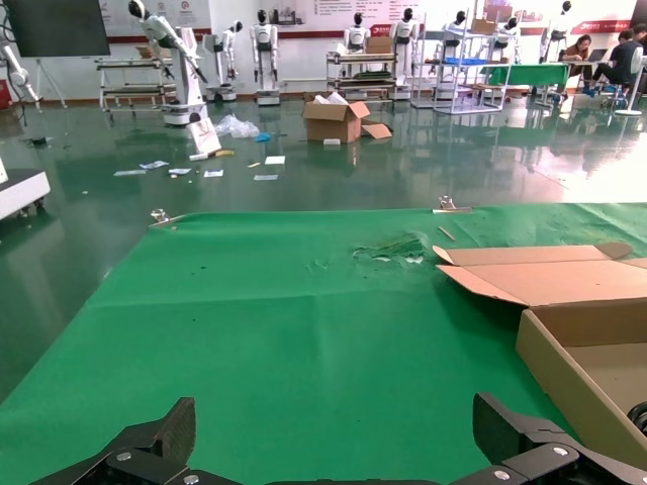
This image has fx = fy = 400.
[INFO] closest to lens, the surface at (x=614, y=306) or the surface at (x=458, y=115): the surface at (x=614, y=306)
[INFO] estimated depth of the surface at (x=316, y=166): 11ft
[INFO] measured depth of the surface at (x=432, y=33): 16ft
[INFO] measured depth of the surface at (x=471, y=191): 9ft
